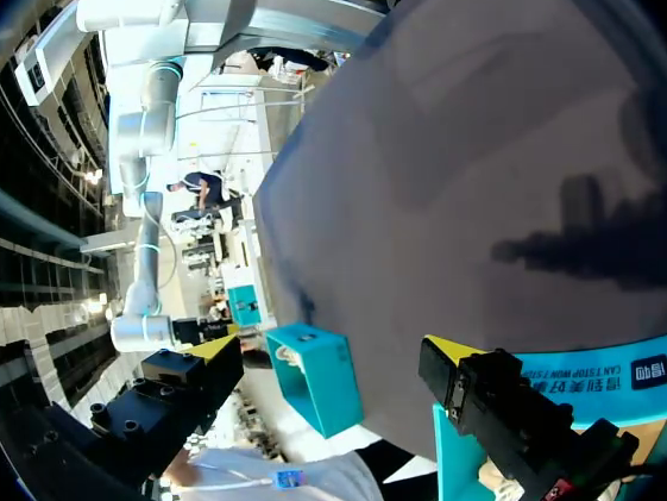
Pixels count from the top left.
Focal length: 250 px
Along the camera's viewing axis, point x=369, y=239 is 52 cm out.
Comparing point x=257, y=95 and point x=343, y=176, the smaller distance from the camera belongs to point x=343, y=176.
Point x=501, y=254 sits 28 cm from the camera.
Between point x=515, y=274 and point x=463, y=263, the one that comes first in depth is point x=515, y=274.
